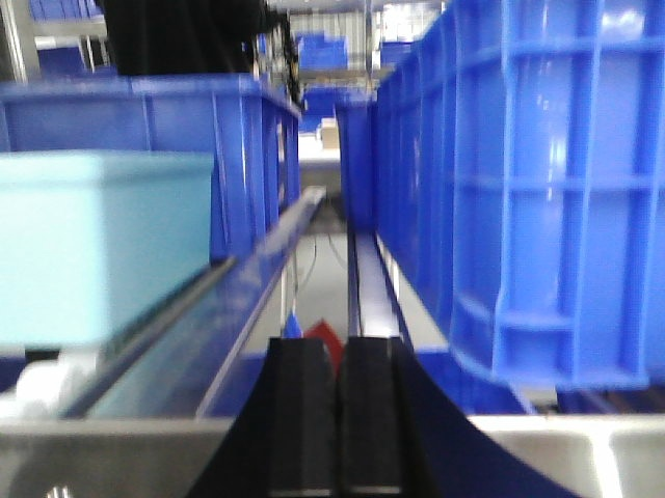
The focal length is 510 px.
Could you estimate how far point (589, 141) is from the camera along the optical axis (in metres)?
0.20

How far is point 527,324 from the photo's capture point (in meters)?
0.22

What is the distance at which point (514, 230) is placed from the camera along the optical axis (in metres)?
0.22

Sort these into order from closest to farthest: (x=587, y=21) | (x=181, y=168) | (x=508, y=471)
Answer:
(x=508, y=471) → (x=587, y=21) → (x=181, y=168)

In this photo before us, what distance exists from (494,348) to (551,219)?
62 millimetres

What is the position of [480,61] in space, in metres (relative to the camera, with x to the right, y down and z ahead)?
(0.065, -0.075, 0.228)

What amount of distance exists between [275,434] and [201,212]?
40.3 cm

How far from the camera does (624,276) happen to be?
0.22 metres

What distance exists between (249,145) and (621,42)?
1.160ft

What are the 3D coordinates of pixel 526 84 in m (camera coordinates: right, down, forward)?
(0.079, -0.060, 0.210)

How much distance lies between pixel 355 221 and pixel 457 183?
412mm

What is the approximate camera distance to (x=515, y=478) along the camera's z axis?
0.234 feet

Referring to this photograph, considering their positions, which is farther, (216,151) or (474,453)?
(216,151)

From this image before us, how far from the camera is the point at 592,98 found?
0.20m

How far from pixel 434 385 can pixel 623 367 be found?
0.573 feet

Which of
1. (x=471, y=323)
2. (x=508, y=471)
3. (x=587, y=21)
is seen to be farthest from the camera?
(x=471, y=323)

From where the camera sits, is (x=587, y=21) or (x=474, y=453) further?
(x=587, y=21)

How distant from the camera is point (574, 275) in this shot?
0.22 meters

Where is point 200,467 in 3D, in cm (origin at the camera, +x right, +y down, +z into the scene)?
(-5.1, 9.1, 20.0)

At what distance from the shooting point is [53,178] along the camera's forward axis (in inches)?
10.87

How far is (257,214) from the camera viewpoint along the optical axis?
515 millimetres

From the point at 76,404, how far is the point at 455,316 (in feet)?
0.63

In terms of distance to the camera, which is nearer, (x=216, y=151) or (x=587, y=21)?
(x=587, y=21)
